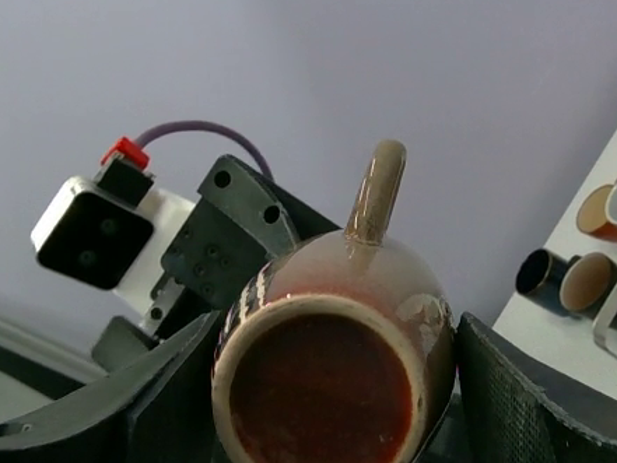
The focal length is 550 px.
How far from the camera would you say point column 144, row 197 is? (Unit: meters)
0.277 meters
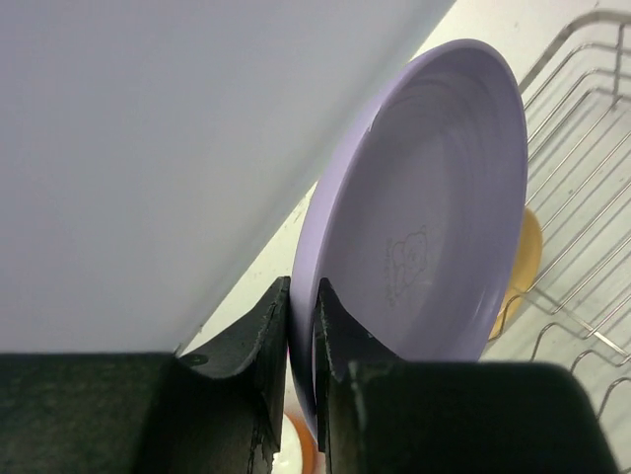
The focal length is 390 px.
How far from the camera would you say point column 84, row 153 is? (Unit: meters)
0.471 meters
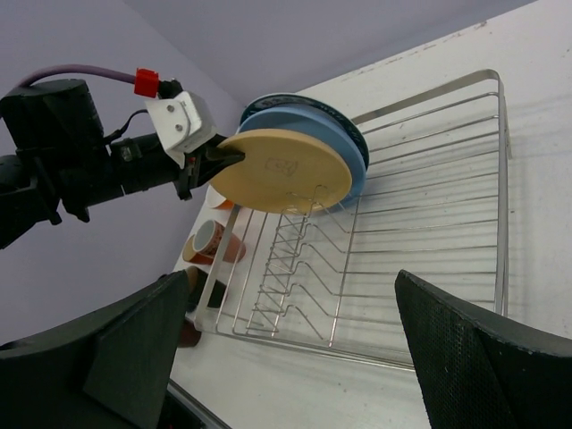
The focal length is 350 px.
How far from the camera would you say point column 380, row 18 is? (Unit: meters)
0.651 meters
